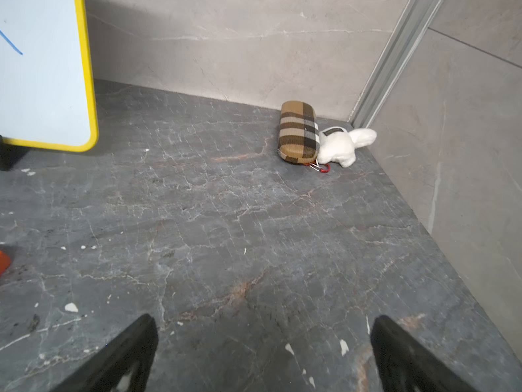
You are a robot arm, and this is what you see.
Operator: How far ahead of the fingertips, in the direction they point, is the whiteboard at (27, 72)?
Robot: about 0.157 m
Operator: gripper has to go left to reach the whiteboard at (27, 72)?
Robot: yes
